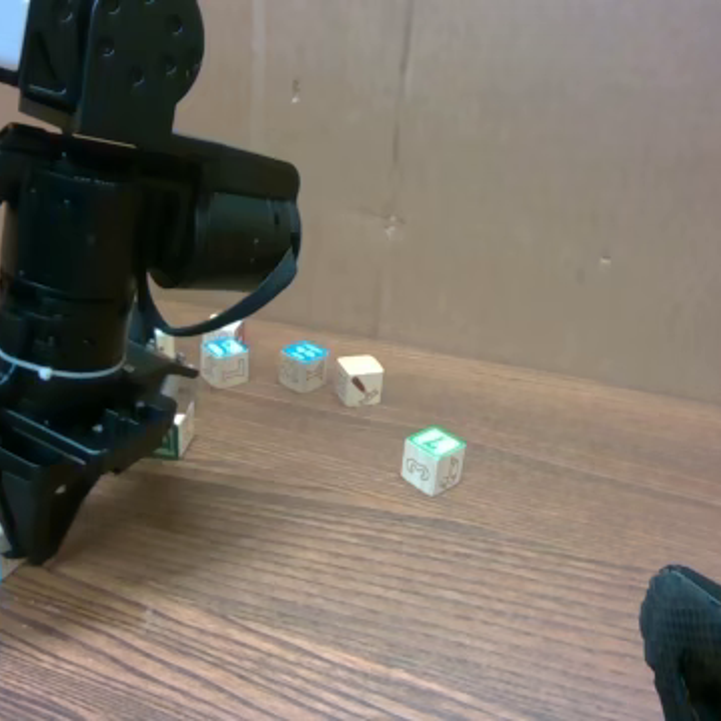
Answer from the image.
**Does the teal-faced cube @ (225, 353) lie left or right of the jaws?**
left

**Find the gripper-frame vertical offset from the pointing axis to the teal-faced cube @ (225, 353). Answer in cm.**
down: 14.6cm

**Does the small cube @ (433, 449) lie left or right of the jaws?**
right

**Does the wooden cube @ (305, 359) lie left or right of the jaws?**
left

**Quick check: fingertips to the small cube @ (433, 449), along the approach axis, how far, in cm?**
28.5cm

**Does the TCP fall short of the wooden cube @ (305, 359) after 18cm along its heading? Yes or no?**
yes

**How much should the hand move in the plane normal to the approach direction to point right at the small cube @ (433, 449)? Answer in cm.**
right: 6.3cm, down: 15.6cm

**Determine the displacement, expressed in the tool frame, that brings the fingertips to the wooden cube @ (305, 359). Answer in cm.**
left: 2.5cm, down: 15.0cm, forward: 41.1cm

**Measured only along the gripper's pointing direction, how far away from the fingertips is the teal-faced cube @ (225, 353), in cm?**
41.2cm

